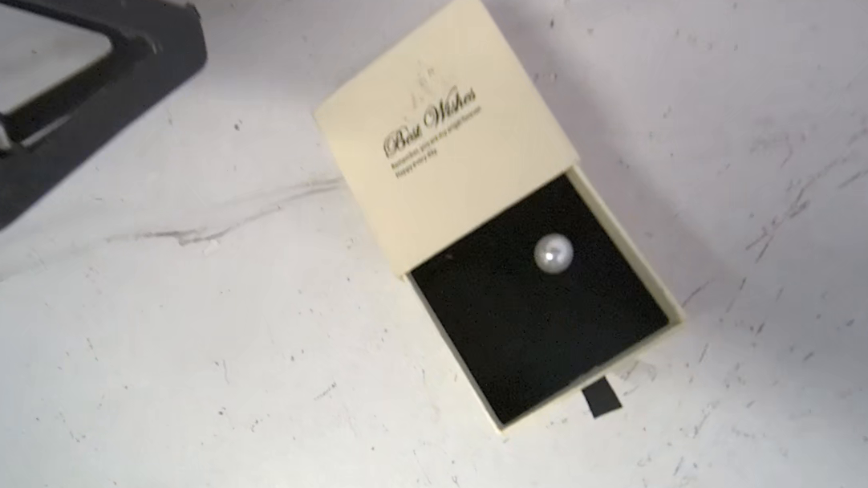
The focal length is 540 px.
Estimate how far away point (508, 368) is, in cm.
21.4
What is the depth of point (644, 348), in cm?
18.8
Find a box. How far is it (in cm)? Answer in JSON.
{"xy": [453, 151], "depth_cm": 21.1}
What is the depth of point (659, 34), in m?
0.223
